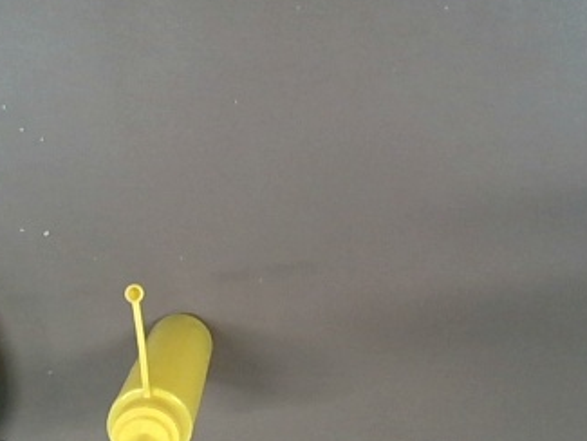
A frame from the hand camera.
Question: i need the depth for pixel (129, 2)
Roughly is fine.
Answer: About 480 mm

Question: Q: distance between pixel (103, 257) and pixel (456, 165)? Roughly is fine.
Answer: About 264 mm

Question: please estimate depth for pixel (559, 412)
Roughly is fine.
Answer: About 538 mm

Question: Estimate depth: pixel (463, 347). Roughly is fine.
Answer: About 527 mm

